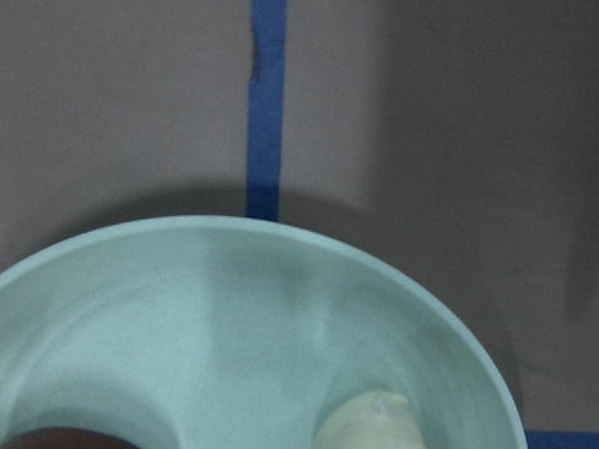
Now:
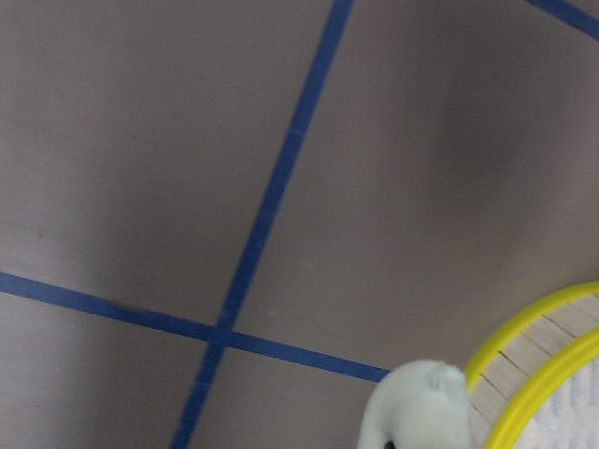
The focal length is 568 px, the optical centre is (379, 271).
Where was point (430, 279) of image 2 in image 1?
out of view
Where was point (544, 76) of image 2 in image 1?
out of view
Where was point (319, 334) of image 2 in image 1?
out of view
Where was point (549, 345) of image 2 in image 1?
out of view
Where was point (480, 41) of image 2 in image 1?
out of view
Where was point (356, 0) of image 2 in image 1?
out of view
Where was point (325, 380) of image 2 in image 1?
out of view
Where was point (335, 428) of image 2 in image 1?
out of view
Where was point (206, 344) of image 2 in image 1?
out of view
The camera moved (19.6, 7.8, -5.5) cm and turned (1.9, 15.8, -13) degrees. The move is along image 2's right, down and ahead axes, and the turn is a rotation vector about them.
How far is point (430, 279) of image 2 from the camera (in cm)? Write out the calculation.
Same point in image 1: out of view, so can't triangulate
Estimated depth ≈ 34.5 cm
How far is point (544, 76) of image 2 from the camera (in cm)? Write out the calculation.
Same point in image 1: out of view, so can't triangulate
Estimated depth ≈ 32.6 cm
